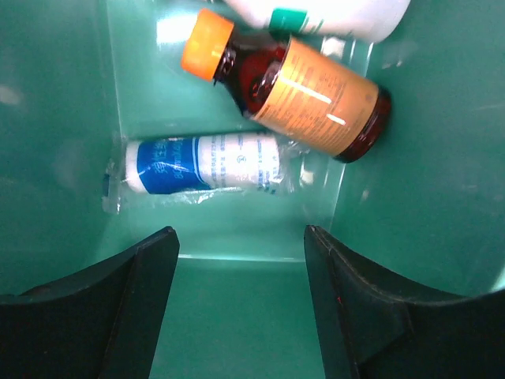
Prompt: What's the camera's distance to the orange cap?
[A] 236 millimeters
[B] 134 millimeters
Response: [B] 134 millimeters

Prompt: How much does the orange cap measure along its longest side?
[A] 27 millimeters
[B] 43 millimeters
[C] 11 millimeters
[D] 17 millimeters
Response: [A] 27 millimeters

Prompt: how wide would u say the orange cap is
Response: 16 millimeters

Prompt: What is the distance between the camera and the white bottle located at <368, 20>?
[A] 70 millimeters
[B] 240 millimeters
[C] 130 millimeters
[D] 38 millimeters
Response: [C] 130 millimeters

